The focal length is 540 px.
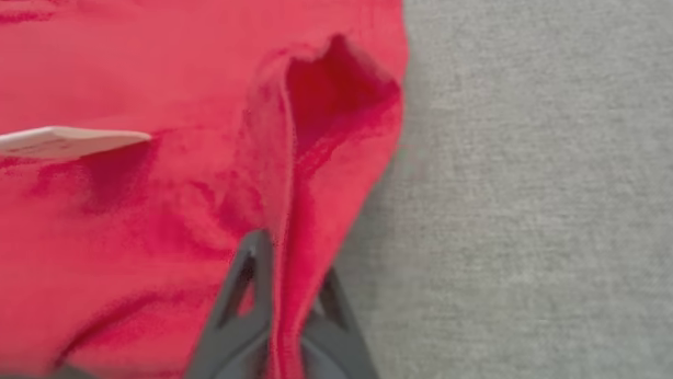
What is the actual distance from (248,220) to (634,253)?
0.10 meters

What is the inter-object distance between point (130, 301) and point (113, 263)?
1.8 cm

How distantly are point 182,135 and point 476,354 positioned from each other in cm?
10.6

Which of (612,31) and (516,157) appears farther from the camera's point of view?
(612,31)

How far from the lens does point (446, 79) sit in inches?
7.55

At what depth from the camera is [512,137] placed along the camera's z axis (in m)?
0.17

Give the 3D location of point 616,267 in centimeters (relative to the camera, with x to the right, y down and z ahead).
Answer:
(6.9, 2.0, 13.8)

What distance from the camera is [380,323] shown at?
13.4 centimetres

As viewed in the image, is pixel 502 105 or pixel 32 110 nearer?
pixel 502 105

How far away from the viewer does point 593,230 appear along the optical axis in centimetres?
14.5

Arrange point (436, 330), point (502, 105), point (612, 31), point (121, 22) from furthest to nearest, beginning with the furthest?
point (121, 22) > point (612, 31) > point (502, 105) > point (436, 330)

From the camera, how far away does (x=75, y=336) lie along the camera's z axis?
13.0cm

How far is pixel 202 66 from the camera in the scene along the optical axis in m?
0.20

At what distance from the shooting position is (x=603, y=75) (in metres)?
0.18

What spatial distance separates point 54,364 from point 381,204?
3.93 inches

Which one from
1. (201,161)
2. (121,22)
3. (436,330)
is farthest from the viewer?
(121,22)

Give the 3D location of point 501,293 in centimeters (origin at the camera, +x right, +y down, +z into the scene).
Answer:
(4.1, 2.6, 13.6)

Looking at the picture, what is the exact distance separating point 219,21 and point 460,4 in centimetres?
9.7

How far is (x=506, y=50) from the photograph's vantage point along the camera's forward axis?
0.653 feet

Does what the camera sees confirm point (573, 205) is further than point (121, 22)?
No

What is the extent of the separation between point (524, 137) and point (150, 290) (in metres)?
0.12

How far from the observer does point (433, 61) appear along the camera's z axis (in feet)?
0.66

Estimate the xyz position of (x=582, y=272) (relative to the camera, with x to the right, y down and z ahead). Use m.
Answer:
(0.061, 0.021, 0.138)
